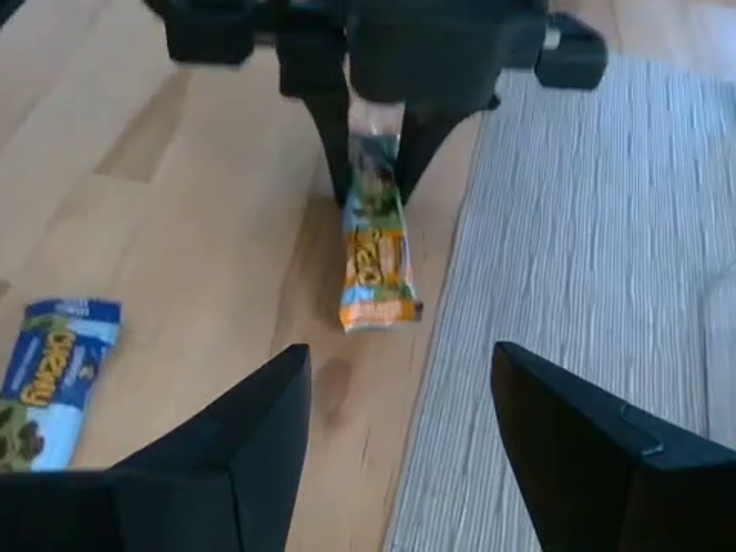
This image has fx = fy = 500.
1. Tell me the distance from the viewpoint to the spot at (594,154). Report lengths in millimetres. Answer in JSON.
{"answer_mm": 316}
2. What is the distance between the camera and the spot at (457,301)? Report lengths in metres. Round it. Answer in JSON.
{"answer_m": 0.25}
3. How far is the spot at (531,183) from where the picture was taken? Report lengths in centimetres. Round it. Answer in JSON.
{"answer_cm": 30}
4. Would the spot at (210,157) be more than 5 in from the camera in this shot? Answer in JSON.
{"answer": true}
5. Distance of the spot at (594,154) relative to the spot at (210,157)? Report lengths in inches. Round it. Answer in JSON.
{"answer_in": 9}
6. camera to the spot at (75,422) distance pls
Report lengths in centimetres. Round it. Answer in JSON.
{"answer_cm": 19}
